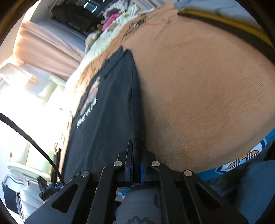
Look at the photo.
Q: The spot at x=45, y=117 further away than the spot at x=109, y=173? Yes or no?
A: yes
Q: Is the spot at x=61, y=50 less than 300 cm from the camera? Yes or no?
A: yes
Q: The spot at x=63, y=87 is how far from the spot at x=98, y=53? Give it in centimeters.
A: roughly 104.7 cm
Q: Pick the farther one: the spot at x=63, y=87 or the spot at x=98, y=53.
A: the spot at x=63, y=87
Q: Distance between the spot at x=61, y=50 and the spot at x=109, y=173 please
Give it in centimeters.
A: roughly 185.2 cm
Q: I want to know how far the spot at x=108, y=174 is from the camera. Give it in centimeters.
A: roughly 6.5 cm
Q: How much distance separates the camera from the spot at x=63, y=50? Give it in centimeters.
A: roughly 113.3 cm
Q: Estimate the true distance between the spot at x=45, y=117 and the spot at x=63, y=50. Give it in centimeters.
A: roughly 100.6 cm
